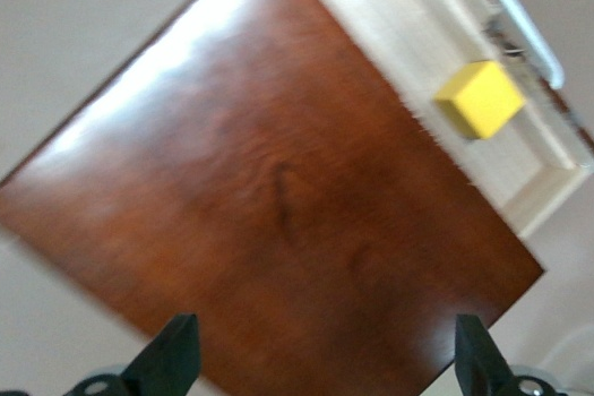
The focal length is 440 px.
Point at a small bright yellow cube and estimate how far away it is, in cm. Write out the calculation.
Location: (480, 99)
Endpoints: (454, 122), (508, 75)
Span in pixels = √((508 - 454)² + (122 - 75)²) = 72 px
Actual span ≈ 6.0 cm
Distance = focal length · actual span / span in pixels = 440 · 6.0 / 72 = 36.7 cm
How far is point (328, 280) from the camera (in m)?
0.331
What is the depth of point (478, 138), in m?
0.385
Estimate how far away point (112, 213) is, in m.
0.291
